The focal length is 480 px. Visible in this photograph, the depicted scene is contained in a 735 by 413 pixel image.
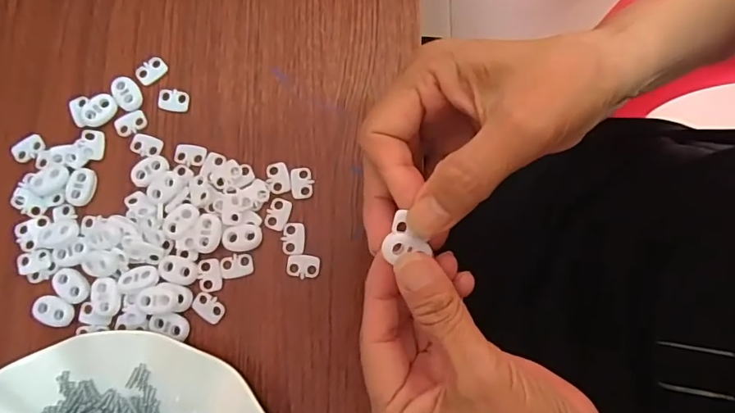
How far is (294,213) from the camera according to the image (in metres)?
0.287

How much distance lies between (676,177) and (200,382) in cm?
36.7

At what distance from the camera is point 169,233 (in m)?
0.277

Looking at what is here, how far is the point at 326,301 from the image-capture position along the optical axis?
0.277 m

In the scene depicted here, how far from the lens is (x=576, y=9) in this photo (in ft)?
2.938

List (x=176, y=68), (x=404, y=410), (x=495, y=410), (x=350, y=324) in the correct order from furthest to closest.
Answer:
1. (x=176, y=68)
2. (x=350, y=324)
3. (x=404, y=410)
4. (x=495, y=410)

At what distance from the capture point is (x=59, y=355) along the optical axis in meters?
0.255

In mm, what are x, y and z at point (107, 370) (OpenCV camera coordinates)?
(-137, 87, 257)

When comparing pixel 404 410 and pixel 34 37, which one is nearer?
pixel 404 410

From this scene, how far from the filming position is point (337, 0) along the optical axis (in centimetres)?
31.4

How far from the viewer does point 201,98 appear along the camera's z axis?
303 mm

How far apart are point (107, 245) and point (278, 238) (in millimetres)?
97

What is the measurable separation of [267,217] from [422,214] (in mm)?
117

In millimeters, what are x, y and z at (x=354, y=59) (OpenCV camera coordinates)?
(-8, -93, 306)

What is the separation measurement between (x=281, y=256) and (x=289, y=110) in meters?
0.090

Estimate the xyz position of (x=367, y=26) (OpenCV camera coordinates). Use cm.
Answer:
(0.0, -11.6, 31.1)

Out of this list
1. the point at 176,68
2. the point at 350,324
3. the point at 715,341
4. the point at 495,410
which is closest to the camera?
the point at 495,410

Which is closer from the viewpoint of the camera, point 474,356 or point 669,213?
point 474,356

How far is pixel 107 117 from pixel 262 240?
0.123 metres

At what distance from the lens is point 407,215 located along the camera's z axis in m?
0.207

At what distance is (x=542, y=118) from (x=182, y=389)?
223 mm

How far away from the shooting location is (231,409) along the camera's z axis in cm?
24.9

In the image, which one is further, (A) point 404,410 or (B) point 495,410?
(A) point 404,410
